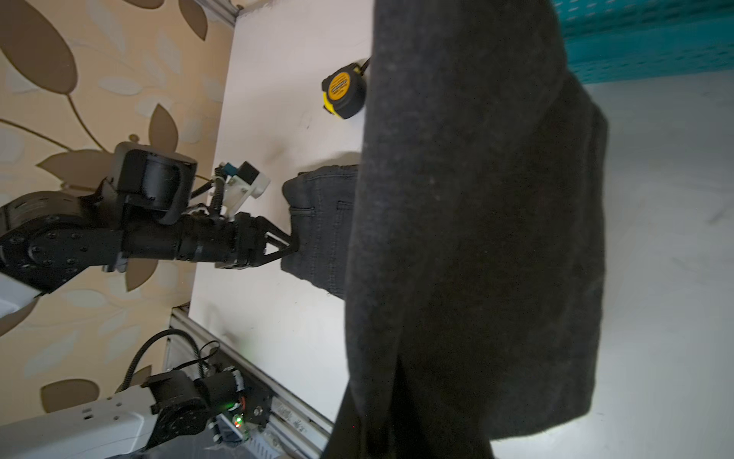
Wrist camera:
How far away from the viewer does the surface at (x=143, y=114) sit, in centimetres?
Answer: Depth: 58.8 centimetres.
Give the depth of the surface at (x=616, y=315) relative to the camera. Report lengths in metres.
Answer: Approximately 0.232 metres.
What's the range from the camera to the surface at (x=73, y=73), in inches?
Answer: Looks like 19.3 inches.
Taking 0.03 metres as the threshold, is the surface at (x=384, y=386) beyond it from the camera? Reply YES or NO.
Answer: YES
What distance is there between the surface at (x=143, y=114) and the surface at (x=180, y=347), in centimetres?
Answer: Looks like 51.3 centimetres.
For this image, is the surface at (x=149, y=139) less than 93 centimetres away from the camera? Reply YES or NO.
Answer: YES
